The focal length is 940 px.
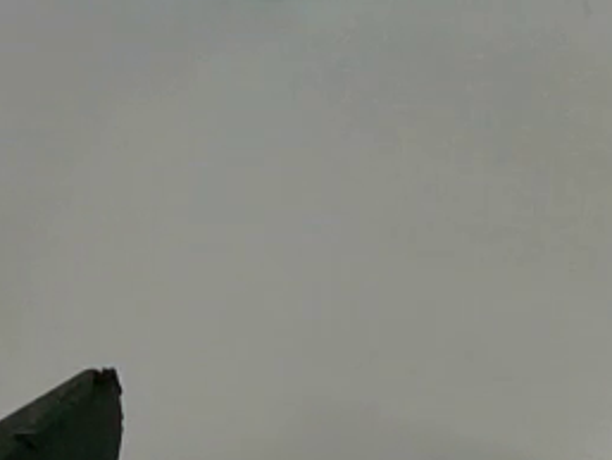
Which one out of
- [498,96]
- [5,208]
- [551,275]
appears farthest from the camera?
[5,208]

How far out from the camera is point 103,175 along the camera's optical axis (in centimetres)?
54.7

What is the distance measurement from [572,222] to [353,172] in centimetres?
11.6

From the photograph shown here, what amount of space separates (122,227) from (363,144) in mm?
145

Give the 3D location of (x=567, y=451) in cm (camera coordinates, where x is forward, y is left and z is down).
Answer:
(38.9, -11.2, 9.4)

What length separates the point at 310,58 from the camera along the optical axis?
0.510 m

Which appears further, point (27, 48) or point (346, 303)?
point (27, 48)

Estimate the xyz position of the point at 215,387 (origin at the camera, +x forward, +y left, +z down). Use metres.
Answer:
(0.473, 0.044, 0.078)

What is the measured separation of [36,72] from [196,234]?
0.170 m

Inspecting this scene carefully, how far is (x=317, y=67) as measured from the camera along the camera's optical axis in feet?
1.660

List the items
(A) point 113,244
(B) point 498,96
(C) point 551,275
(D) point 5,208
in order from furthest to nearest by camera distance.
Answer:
(D) point 5,208 > (A) point 113,244 > (B) point 498,96 > (C) point 551,275

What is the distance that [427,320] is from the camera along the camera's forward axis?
0.434m

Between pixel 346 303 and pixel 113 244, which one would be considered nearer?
pixel 346 303

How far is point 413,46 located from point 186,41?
0.461ft

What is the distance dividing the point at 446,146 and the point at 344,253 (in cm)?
7.3

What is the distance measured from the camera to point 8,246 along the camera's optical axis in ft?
1.837

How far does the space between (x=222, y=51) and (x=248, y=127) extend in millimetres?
54

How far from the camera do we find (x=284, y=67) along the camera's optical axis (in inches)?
20.29

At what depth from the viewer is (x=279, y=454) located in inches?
17.57

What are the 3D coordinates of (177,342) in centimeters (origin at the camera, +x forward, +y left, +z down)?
(49.0, 6.5, 5.8)

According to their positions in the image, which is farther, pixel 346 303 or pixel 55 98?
pixel 55 98

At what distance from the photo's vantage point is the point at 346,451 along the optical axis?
43.2 centimetres

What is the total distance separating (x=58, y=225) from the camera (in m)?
0.549
